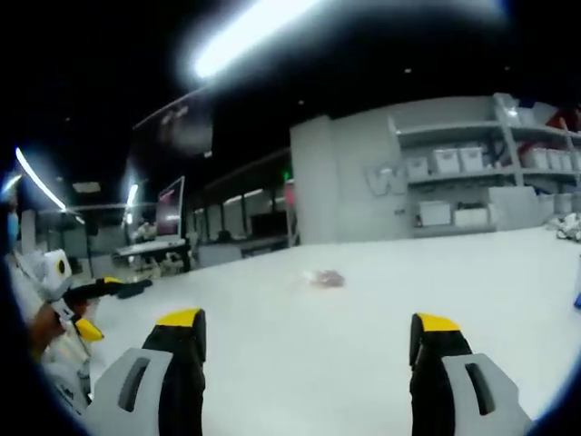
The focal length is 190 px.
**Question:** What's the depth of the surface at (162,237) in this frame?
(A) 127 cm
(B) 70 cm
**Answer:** B

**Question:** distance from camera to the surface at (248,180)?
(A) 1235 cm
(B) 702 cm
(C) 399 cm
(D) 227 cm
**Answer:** C

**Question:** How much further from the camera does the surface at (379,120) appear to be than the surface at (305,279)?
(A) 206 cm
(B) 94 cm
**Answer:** A

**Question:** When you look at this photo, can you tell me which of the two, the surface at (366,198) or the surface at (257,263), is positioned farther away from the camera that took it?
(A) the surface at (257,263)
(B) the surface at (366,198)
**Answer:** B

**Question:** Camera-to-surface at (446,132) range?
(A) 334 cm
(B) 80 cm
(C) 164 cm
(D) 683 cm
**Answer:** C

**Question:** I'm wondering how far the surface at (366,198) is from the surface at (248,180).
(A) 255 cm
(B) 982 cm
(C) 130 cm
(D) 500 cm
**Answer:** A

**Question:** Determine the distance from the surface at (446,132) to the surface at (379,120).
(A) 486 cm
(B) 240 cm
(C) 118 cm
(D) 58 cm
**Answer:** C

